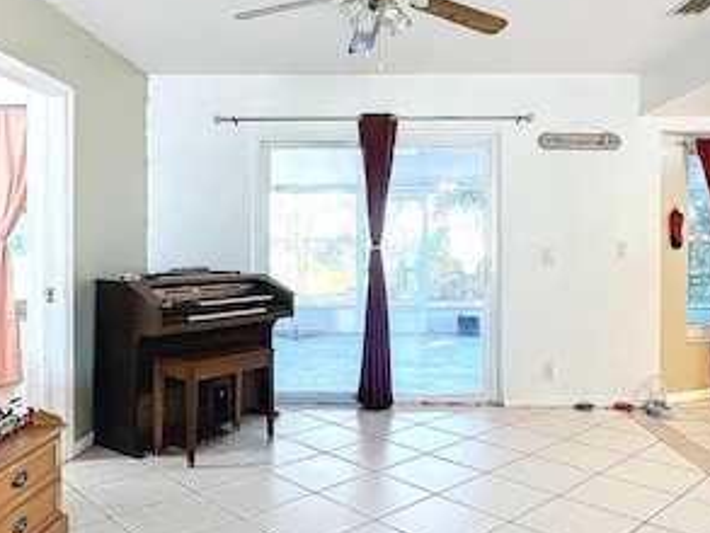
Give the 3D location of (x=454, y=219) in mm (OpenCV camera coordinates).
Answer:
(782, -385, 4801)

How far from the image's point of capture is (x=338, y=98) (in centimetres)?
457

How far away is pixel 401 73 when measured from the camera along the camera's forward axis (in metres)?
4.49

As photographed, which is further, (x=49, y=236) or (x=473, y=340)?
(x=473, y=340)

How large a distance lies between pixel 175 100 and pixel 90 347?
6.22ft

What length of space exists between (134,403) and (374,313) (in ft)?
5.71

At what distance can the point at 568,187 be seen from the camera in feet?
14.8

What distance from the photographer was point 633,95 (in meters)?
4.48

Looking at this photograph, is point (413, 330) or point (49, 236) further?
point (413, 330)

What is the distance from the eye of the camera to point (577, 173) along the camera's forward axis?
14.8 feet

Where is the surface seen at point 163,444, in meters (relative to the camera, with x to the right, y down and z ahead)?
(-1.12, 1.04, 3.78)

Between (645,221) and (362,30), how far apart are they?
2.95m

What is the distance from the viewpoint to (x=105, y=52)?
3.90 meters

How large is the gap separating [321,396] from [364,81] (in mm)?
2411

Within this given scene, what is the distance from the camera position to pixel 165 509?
2.99m

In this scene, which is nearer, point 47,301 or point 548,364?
point 47,301

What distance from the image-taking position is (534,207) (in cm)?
455

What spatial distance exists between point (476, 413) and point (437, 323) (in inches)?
31.5

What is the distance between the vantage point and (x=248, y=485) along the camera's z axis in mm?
3252

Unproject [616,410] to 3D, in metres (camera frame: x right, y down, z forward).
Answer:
(1.91, 1.03, 4.52)

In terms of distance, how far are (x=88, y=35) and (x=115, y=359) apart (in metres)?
1.93
